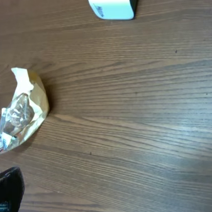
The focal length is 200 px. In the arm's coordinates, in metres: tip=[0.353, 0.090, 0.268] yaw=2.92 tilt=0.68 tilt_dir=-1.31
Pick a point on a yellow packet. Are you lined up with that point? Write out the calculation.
Yellow packet: at (20, 114)
Spot straight below the gripper: (178, 148)
Gap right in the picture: about -0.315 m
Gap up in the picture: about 0.065 m
Picture right, in the arm's axes = (cos(yaw), sin(yaw)) = (cos(2.92), sin(2.92)) = (-0.976, 0.220)
Picture up, in the arm's axes = (-sin(yaw), cos(yaw)) = (-0.220, -0.976)
Move = gap right * picture right + gap up * picture up = -0.315 * (-0.976, 0.220) + 0.065 * (-0.220, -0.976) = (0.293, -0.133) m
Target = tip + move = (0.353, 0.090) + (0.293, -0.133) = (0.646, -0.043) m
Distance to move = sqrt(0.293^2 + (-0.133)^2) = 0.322 m
Lined up (within 0.02 m)? 0.322 >= 0.02, so no
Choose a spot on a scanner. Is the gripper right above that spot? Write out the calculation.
Scanner: at (112, 3)
Spot straight below the gripper: (178, 148)
Gap right in the picture: about -0.108 m
Gap up in the picture: about 0.274 m
Picture right, in the arm's axes = (cos(yaw), sin(yaw)) = (cos(2.92), sin(2.92)) = (-0.976, 0.220)
Picture up, in the arm's axes = (-sin(yaw), cos(yaw)) = (-0.220, -0.976)
Move = gap right * picture right + gap up * picture up = -0.108 * (-0.976, 0.220) + 0.274 * (-0.220, -0.976) = (0.045, -0.291) m
Target = tip + move = (0.353, 0.090) + (0.045, -0.291) = (0.398, -0.201) m
Distance to move = sqrt(0.045^2 + (-0.291)^2) = 0.294 m
Lined up (within 0.02 m)? 0.294 >= 0.02, so no
